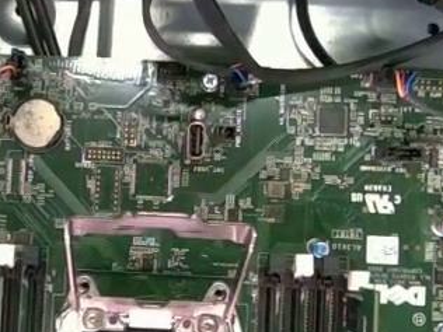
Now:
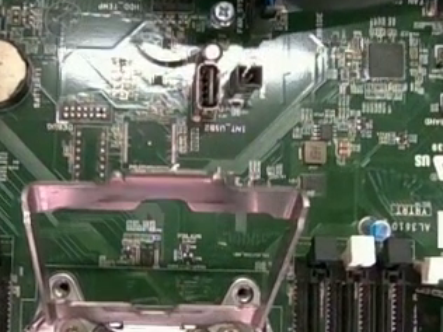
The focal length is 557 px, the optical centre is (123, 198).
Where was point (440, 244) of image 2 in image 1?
[368, 260]
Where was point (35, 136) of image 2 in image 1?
[66, 172]
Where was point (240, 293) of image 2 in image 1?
[216, 293]
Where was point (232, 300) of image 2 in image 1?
[210, 298]
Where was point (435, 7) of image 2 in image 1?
[370, 80]
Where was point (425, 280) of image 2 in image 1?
[350, 287]
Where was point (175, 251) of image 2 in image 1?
[169, 260]
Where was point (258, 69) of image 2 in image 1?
[233, 128]
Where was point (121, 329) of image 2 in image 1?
[127, 318]
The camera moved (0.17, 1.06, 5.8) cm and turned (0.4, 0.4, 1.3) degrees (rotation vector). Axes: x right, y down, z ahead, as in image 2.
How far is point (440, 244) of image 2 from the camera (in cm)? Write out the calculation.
Match in image 1: (368, 260)
Lens distortion: small
Corrected for the turn = (368, 260) rotated by (-0.4, -0.4, -1.3) degrees = (365, 258)
Shift in x = 365 - 440 = -75 px
Pixels from centre = 365 - 123 = 242 px
Depth = (focal length · move right - pixels from centre · move ahead) / shift = (557 · 0.17 - 242 · 5.8) / (-75) = (94.69 - 1403.6) / (-75) = -1308.91 / (-75) = 17.5 cm
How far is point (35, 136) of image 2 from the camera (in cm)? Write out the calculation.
Match in image 1: (66, 172)
Lens distortion: small
Corrected for the turn = (66, 172) rotated by (-0.4, -0.4, -1.3) degrees = (62, 177)
Shift in y = 177 - 136 = 41 px
Pixels from centre = 177 - 198 = -21 px
Depth = (focal length · move down - pixels from centre · move ahead) / shift = (557 · 1.06 - (-21) · 5.8) / 41 = (590.42 - (-121.8)) / 41 = 712.22 / 41 = 17.4 cm
